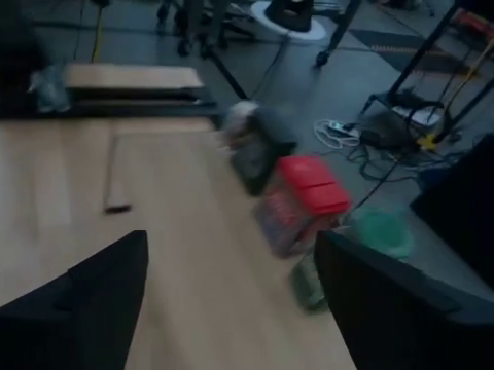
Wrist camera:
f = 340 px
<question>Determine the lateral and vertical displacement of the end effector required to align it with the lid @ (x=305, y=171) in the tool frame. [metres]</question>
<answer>0.084 m to the right / 0.038 m down</answer>
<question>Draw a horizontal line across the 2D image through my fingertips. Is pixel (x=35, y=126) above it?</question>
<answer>yes</answer>
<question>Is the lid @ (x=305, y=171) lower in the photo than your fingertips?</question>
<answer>no</answer>
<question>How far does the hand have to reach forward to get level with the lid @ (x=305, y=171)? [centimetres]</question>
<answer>19.3 cm</answer>
